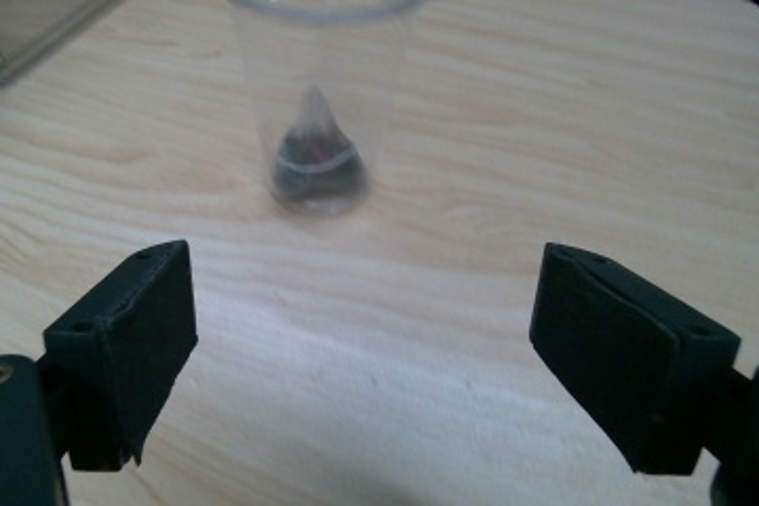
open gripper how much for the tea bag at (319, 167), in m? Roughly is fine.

about 0.03m

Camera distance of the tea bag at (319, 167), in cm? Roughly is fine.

about 19cm

